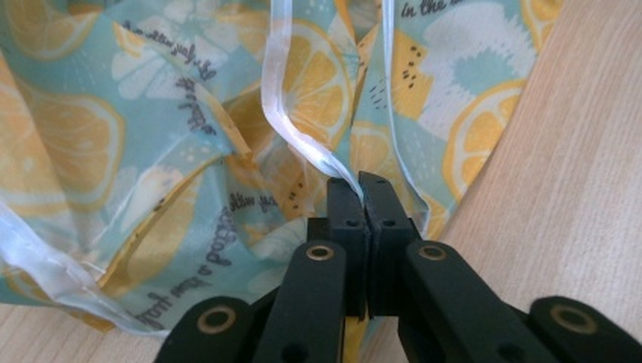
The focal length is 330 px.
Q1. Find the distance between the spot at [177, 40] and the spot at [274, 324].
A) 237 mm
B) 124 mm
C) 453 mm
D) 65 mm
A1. B

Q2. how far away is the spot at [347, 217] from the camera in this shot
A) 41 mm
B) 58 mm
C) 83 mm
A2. C

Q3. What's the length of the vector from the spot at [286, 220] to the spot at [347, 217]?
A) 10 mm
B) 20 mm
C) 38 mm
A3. C

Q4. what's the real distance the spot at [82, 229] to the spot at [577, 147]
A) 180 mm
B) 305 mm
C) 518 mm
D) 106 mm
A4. A

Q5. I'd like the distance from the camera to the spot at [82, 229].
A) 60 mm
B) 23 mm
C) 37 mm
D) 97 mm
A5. D

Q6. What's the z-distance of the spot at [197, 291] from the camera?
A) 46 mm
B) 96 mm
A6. B

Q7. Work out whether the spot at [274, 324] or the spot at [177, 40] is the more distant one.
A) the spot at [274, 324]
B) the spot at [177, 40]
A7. B

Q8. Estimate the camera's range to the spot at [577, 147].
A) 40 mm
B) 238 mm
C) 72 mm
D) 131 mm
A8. D

